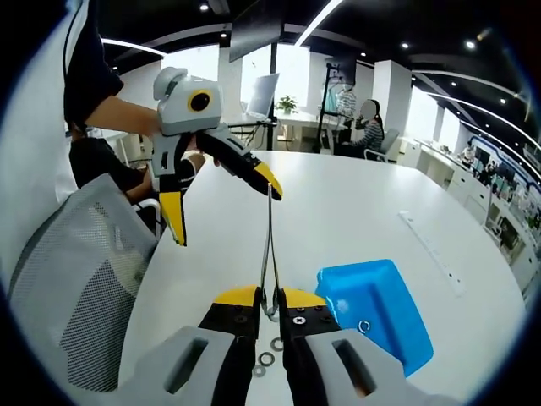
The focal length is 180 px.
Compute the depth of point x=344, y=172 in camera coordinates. ~60.0cm
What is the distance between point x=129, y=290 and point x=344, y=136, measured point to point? ~258.5cm
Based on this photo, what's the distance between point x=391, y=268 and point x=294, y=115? ~279.8cm
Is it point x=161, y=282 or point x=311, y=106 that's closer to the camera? point x=161, y=282
